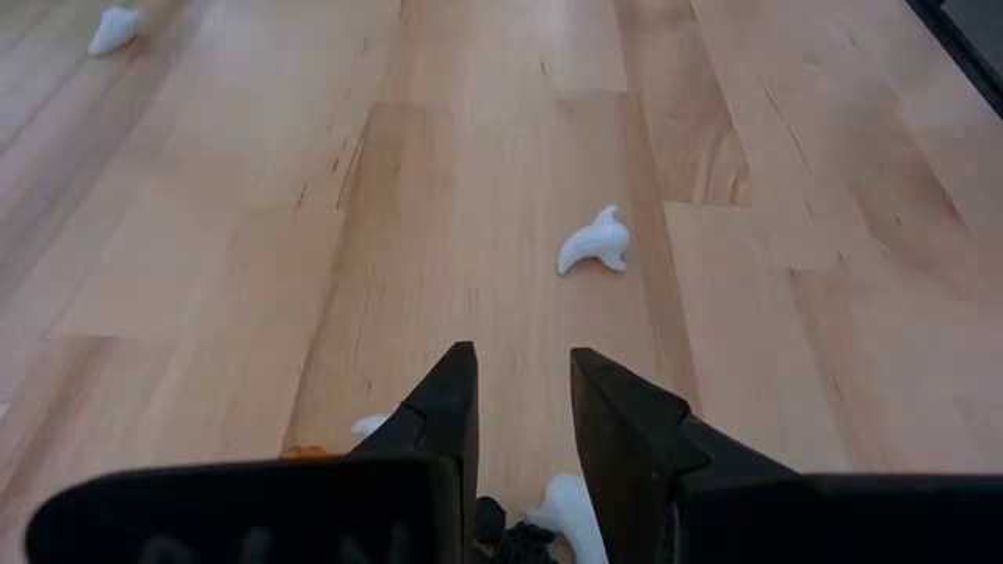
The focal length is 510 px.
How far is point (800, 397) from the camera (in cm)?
17.7
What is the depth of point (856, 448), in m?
0.168
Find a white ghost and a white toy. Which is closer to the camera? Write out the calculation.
White ghost: at (105, 38), depth ≈ 27.4 cm
White toy: at (601, 240), depth ≈ 20.2 cm
Comparison: 20.2 < 27.4
Closer to the camera: white toy
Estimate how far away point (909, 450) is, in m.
0.168
